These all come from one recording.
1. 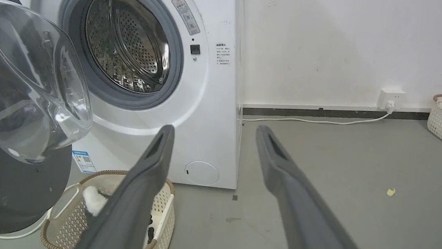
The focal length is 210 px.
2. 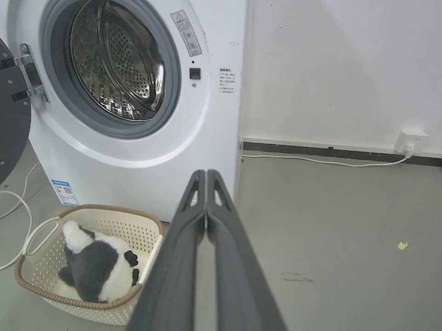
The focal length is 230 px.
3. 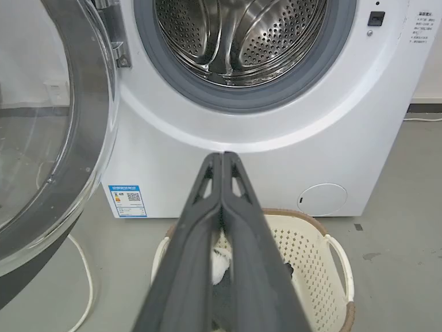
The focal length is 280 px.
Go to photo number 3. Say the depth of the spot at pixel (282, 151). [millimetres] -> About 552 mm from the camera.
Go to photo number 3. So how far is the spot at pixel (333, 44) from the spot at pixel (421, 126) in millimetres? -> Best guess: 826 mm.
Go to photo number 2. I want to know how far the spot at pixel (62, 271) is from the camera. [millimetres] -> Its depth is about 547 mm.
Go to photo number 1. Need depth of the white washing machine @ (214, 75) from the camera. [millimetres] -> Its depth is about 477 mm.
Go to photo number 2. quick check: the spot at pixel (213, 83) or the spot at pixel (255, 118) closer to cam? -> The spot at pixel (213, 83) is nearer.
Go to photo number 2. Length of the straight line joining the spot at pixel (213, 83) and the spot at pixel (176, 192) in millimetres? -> That's roughly 315 mm.
